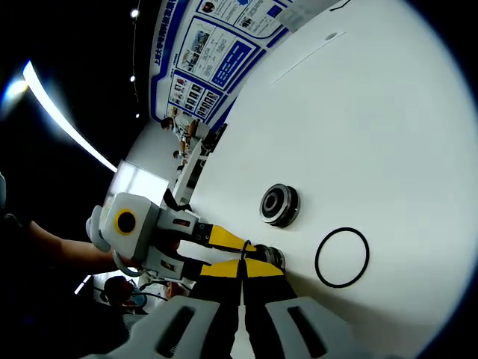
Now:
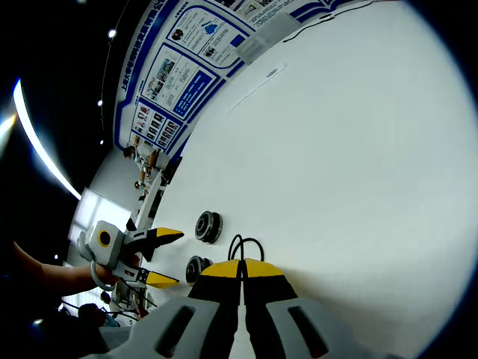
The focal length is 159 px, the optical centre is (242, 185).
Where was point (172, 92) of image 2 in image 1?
[209, 63]
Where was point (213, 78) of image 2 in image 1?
[252, 48]
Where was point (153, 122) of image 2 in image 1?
[191, 93]
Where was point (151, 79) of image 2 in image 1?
[185, 52]
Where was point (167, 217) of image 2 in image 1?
[212, 187]
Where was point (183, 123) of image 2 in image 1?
[223, 93]
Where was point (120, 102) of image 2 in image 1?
[154, 76]
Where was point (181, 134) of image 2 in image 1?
[221, 104]
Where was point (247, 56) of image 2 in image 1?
[291, 24]
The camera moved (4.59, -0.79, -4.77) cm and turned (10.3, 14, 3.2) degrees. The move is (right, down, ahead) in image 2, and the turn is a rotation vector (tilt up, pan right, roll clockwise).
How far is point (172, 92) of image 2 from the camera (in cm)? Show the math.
Same point in image 1: (209, 63)
Lens distortion: too large to triangulate
Estimated depth ≈ 208.6 cm
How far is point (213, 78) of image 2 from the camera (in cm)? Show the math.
Same point in image 1: (252, 48)
Lens distortion: too large to triangulate
Estimated depth ≈ 186.8 cm
